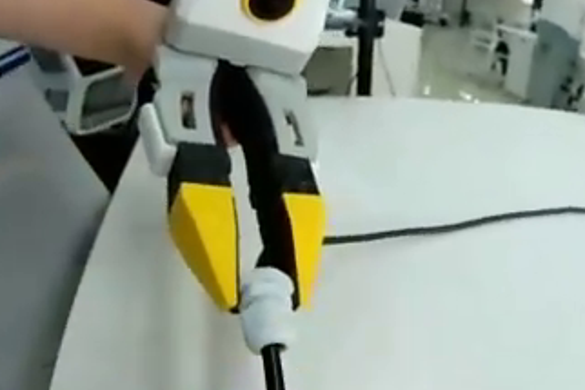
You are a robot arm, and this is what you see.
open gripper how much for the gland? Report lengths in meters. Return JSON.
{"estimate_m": 0.019}

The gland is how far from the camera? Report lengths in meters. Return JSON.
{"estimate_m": 0.134}

